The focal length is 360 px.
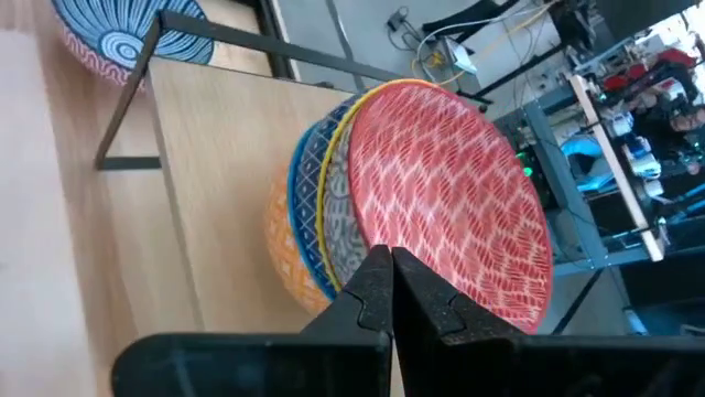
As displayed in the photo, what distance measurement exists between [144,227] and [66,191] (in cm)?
6.1

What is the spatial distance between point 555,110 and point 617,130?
56.7 cm

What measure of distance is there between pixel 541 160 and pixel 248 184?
272.5 centimetres

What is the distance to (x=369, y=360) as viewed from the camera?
34 millimetres

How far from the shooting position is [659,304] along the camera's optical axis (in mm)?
3255

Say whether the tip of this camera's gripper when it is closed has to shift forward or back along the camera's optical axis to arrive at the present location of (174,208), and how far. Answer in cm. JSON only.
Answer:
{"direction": "forward", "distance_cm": 7.0}

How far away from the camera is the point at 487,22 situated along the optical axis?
9.277ft

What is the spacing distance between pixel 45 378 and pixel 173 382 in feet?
0.946

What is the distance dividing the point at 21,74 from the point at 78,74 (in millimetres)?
37

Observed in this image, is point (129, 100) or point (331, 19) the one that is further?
point (331, 19)

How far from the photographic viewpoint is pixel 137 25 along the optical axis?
0.345 metres

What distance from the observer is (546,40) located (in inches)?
112.22

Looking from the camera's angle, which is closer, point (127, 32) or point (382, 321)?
point (382, 321)

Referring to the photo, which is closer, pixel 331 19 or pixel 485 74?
pixel 331 19

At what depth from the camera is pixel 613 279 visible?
3484 millimetres

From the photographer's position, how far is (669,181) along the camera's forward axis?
2903 millimetres

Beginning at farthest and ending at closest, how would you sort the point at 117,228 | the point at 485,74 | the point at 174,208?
1. the point at 485,74
2. the point at 117,228
3. the point at 174,208

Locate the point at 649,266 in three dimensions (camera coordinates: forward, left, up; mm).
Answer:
(3211, -2661, -596)

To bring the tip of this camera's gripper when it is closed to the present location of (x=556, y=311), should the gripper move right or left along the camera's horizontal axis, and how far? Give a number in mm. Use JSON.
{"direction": "right", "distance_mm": 1476}

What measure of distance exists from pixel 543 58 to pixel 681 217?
5.747 ft

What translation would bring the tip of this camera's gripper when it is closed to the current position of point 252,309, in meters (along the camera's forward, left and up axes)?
(0.076, 0.066, -0.038)

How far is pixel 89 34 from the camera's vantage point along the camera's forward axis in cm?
31.5

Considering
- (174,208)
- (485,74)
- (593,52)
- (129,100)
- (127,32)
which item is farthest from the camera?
(485,74)

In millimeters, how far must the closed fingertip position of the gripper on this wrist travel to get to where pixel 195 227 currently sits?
116

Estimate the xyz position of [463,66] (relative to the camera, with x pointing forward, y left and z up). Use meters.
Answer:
(2.939, -0.871, 1.116)

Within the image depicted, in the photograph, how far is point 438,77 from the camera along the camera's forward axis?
113.00 inches

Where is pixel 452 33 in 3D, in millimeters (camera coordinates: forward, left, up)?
(2942, -781, 1394)
